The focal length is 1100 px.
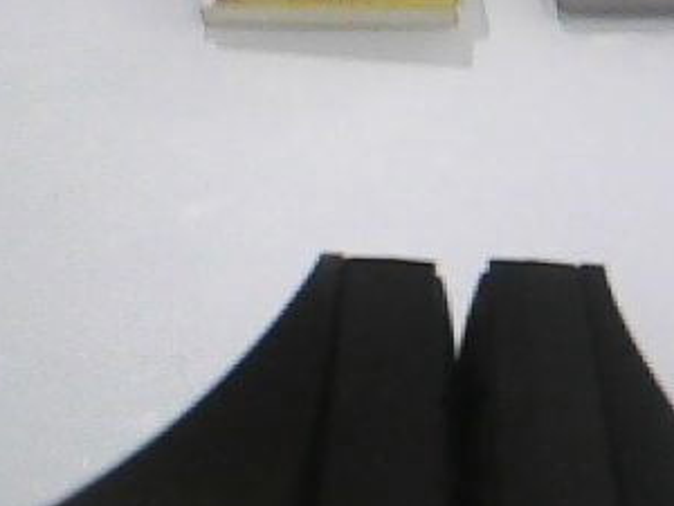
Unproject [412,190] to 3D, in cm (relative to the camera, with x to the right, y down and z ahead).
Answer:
(3.7, -3.1, 55.2)

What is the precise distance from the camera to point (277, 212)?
546 millimetres

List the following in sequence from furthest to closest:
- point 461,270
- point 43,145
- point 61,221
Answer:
1. point 43,145
2. point 61,221
3. point 461,270

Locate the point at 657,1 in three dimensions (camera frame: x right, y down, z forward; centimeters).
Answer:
(19.2, -15.0, 63.8)

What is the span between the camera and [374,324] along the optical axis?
0.345ft

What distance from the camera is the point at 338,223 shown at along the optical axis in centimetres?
54.0

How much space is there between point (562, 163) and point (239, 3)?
8.49 inches

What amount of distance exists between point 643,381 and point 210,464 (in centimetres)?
3.7

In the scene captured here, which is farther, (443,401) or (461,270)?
(461,270)

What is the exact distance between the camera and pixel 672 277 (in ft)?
1.663

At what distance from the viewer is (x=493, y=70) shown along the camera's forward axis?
2.013ft

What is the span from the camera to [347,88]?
608 mm

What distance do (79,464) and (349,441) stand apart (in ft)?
1.289

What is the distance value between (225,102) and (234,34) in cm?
6.1

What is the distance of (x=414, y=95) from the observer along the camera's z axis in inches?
23.68

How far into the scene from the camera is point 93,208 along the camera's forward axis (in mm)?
556

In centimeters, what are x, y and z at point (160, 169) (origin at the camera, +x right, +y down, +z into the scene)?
(-8.9, -4.3, 57.2)

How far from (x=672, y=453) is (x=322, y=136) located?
1.654 ft

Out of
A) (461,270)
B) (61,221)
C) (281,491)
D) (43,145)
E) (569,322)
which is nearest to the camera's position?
(281,491)

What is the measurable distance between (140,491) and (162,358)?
0.419 m

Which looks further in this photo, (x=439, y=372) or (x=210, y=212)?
(x=210, y=212)

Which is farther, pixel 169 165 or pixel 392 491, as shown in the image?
pixel 169 165

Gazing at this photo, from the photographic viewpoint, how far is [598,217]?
0.533 meters
